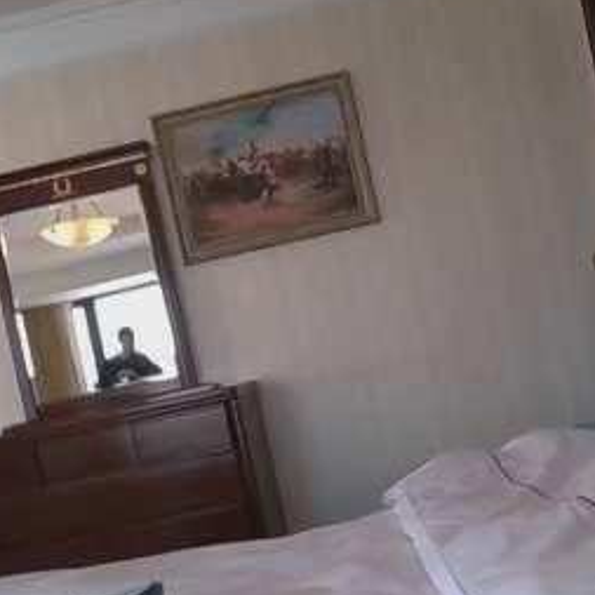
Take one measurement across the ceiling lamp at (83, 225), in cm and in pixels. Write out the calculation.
Actual size ~ 26.3 cm
Edge pixels: (50, 225), (116, 225)
Apparent size = 116 - 50 = 66 px
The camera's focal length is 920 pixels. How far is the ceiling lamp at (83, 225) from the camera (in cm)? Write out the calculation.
Depth = focal length * actual size / apparent size = 920 * 26.3 / 66 = 366.6 cm
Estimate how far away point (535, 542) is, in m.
0.947
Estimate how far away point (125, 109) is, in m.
3.644
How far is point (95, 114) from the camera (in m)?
3.651
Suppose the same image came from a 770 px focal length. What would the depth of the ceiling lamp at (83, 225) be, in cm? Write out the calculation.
Depth = focal length * actual size / apparent size = 770 * 26.3 / 66 = 306.8 cm
